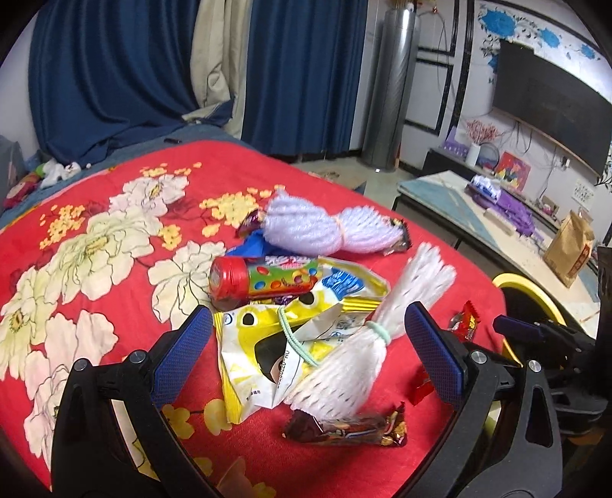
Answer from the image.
Of the brown wrapper seen at (348, 426) and the red-capped candy tube seen at (260, 281), the one sitting further away is the red-capped candy tube.
The camera sees point (414, 389) at a depth of 13.3 cm.
Point (321, 121) appears at a camera distance of 194.3 cm.
Along the camera's viewing axis, the yellow-white snack bag seen at (260, 344) is 12.0 cm out.
The camera is separated from point (174, 304) by 16.7 cm.
The depth of the low table seen at (451, 199) is 84.1 cm.
As the crow flies, the low table seen at (451, 199) to the red-capped candy tube seen at (260, 281) is 96.5 cm.
